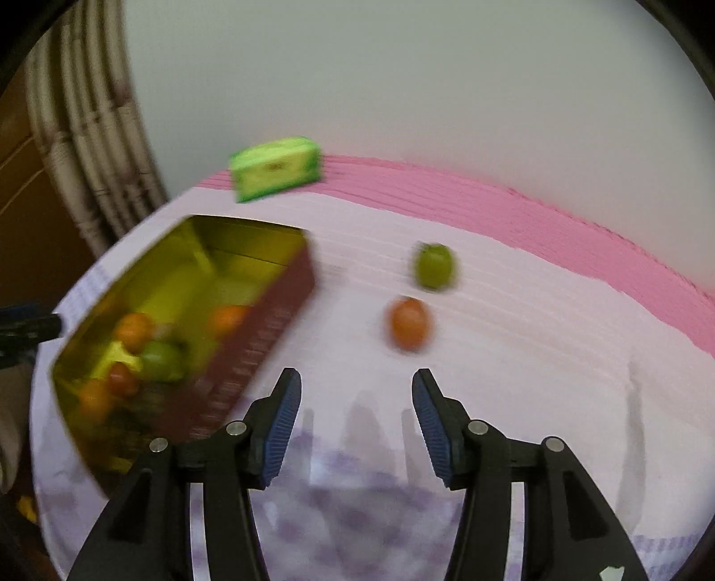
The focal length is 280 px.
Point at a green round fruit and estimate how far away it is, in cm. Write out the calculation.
Position in the image: (433, 261)
Endpoints: (434, 243), (434, 290)
Size in pixels = 290 - 243 = 47 px
Actual size ≈ 3.6 cm
Distance = focal length · actual size / size in pixels = 280 · 3.6 / 47 = 21.4 cm
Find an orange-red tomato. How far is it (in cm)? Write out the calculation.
Position in the image: (408, 315)
Endpoints: (410, 297), (410, 350)
Size in pixels = 350 - 297 = 53 px
Actual size ≈ 3.4 cm
Distance = focal length · actual size / size in pixels = 280 · 3.4 / 53 = 18.0 cm
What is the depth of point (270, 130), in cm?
47.0
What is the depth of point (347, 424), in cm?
15.0
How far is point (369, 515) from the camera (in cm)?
11.2
